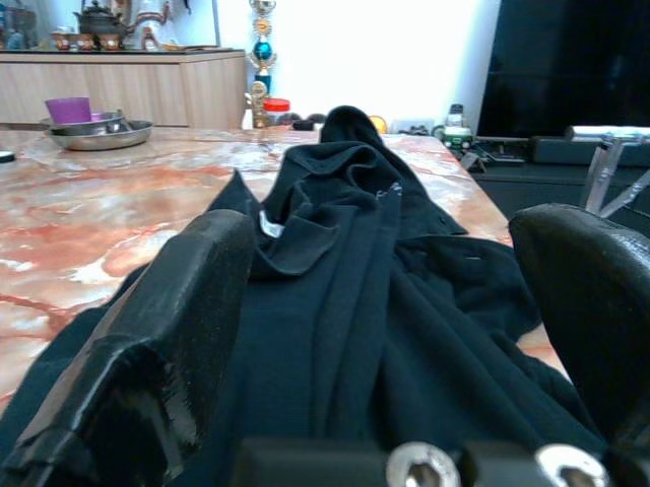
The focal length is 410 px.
From the viewpoint of this photo, point [339, 285] is 9 inches away.
From the viewpoint of this photo, point [13, 181] is 22 inches away.
From the viewpoint of this photo, point [212, 353] is 3 inches away.
